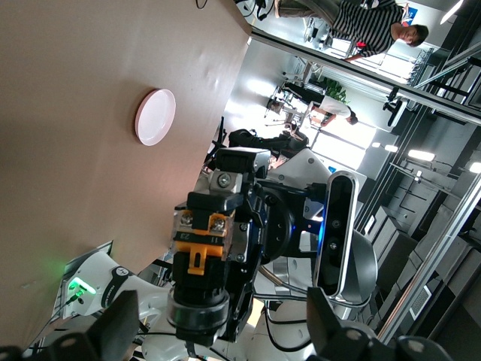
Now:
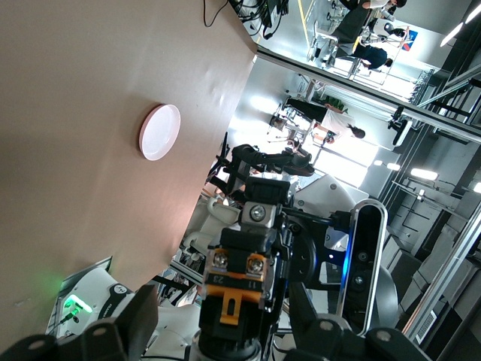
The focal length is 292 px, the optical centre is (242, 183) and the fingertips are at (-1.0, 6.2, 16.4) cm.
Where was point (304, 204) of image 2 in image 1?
[284, 179]
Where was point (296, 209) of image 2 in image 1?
[275, 182]
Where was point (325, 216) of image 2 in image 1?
[302, 187]
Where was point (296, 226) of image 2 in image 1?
[273, 198]
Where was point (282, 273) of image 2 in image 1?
[260, 240]
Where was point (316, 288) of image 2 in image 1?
[296, 256]
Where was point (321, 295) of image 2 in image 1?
[304, 264]
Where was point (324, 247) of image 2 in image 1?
[303, 218]
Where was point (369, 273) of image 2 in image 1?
[342, 238]
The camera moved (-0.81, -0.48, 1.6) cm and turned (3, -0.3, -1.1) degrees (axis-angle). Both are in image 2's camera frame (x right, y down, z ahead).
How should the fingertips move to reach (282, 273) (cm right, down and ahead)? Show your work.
In image 1: (260, 240)
Lens distortion: small, but the shift is too small to rely on once the turn is undone
Depth: about 17.5 cm
Right of the camera = (x - centre x) * depth / focal length = (282 - 242) * 17.5 / 292 = 2.4 cm
Down from the camera = (y - centre y) * depth / focal length = (273 - 183) * 17.5 / 292 = 5.4 cm
Offset = (right, down, depth) - fingertips = (2.4, 5.4, 17.5) - (-1.0, 6.2, 16.4) = (3.4, -0.8, 1.1) cm
Would the fingertips close on that exact spot? maybe
